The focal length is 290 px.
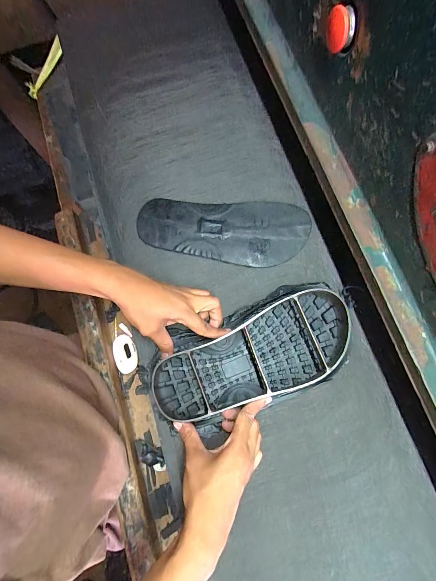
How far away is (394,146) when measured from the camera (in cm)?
28.8

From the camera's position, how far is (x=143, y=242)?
463 millimetres

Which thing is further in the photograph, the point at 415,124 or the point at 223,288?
the point at 223,288

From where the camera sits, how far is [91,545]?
340 mm

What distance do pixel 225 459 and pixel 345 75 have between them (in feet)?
1.496

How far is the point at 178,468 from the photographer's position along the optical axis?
0.382 m

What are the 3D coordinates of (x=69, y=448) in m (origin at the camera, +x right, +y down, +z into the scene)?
(-0.159, 0.169, 0.305)

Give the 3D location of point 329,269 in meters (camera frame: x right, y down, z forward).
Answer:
(0.173, -0.033, 0.441)

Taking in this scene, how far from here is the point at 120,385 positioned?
0.456 m

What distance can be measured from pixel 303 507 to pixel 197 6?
2.897 feet

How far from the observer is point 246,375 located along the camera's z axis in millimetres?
412

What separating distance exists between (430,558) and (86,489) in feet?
1.392

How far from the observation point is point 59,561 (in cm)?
30.4

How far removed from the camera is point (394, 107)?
0.272m

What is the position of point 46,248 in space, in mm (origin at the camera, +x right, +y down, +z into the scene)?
(-208, -51, 352)

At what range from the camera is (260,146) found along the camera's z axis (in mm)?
496

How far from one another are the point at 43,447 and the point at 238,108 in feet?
1.880

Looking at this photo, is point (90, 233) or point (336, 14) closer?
point (336, 14)

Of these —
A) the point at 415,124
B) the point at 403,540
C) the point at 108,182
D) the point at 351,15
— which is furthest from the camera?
the point at 108,182

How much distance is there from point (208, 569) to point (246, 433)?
0.133 metres

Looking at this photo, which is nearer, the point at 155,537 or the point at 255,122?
the point at 155,537

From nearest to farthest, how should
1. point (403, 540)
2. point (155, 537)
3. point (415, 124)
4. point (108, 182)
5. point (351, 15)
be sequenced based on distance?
point (415, 124), point (351, 15), point (403, 540), point (155, 537), point (108, 182)

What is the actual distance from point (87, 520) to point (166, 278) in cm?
32.8
